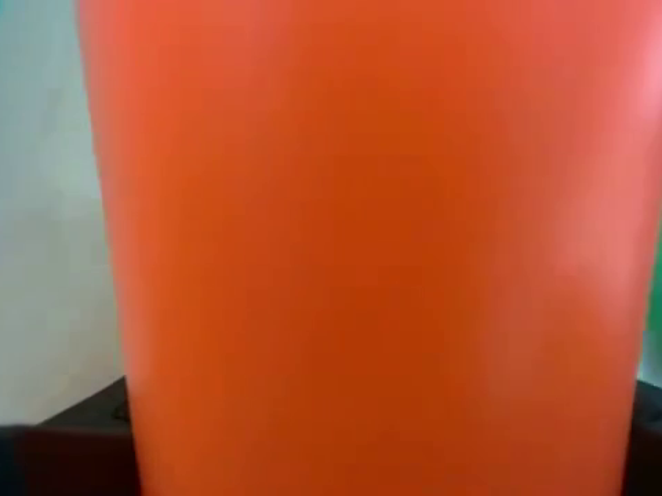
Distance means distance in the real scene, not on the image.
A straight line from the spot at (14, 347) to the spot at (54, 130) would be 3.2 inches long.
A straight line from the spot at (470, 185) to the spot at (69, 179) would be 6.4 inches long.
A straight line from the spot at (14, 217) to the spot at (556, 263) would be 6.8 inches long.
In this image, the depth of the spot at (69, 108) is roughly 6.7 inches.
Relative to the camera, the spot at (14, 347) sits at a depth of 5.7 inches.
